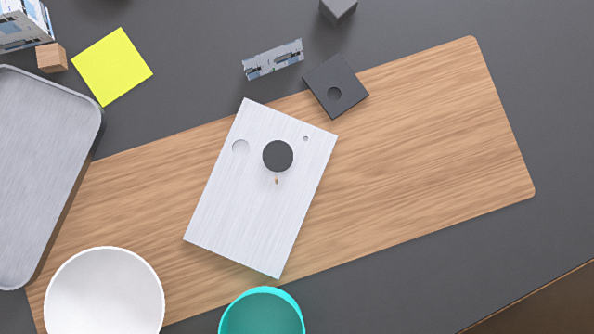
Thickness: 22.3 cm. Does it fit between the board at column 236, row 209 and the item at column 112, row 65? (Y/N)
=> N
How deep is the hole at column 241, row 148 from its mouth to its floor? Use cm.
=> 0.8 cm
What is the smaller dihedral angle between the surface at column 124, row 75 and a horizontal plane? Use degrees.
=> 0 degrees
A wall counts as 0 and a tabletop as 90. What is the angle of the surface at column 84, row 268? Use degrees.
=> 45 degrees
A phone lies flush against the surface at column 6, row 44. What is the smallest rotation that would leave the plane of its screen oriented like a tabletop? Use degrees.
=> 90 degrees
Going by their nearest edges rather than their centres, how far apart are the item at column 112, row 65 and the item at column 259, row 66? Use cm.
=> 12.5 cm
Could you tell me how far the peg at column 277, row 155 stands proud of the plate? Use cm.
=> 1.5 cm
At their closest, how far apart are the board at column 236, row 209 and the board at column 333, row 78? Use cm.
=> 1.8 cm
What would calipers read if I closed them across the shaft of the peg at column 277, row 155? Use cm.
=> 4.1 cm
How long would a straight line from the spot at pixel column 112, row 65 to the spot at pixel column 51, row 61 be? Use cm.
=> 7.8 cm
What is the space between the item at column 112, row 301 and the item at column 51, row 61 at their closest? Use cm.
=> 24.8 cm
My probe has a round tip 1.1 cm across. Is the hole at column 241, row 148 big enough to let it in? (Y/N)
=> Y
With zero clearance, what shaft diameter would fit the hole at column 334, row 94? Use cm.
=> 1.9 cm
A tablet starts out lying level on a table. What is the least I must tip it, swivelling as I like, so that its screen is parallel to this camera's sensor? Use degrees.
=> 7 degrees
